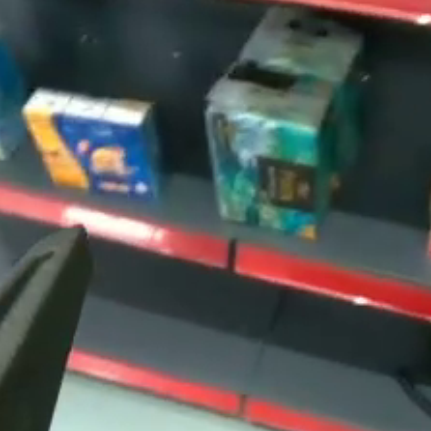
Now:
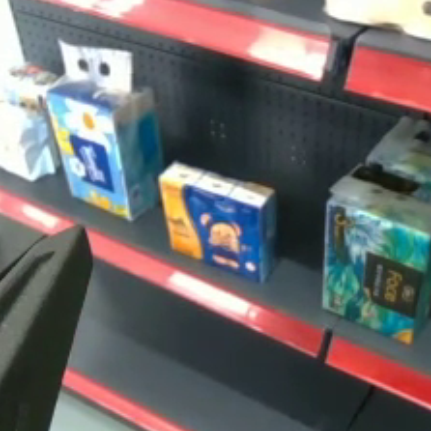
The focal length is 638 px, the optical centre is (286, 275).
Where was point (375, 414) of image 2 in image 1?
[293, 311]
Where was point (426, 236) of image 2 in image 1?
[312, 130]
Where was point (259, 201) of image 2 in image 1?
[137, 119]
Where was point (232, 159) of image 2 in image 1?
[96, 74]
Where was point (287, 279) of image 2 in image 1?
[180, 194]
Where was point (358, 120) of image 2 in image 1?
[222, 17]
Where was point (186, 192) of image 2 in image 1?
[57, 120]
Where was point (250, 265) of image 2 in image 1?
[141, 186]
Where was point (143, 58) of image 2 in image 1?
out of view
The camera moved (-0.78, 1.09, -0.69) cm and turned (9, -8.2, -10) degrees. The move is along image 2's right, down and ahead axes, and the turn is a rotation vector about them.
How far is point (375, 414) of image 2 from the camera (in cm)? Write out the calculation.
Match in image 1: (293, 311)
Lens distortion: small
Corrected for the turn = (293, 311) rotated by (-9, 8.2, 10) degrees = (370, 423)
Parallax in y = 423 - 414 = 9 px, too small to triangulate
Depth by eye ≈ 113.2 cm
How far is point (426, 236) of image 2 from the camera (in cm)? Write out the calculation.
Match in image 1: (312, 130)
Lens distortion: small
Corrected for the turn = (312, 130) rotated by (-9, 8.2, 10) degrees = (419, 245)
Parallax in y = 245 - 236 = 9 px, too small to triangulate
Depth by eye ≈ 69.9 cm
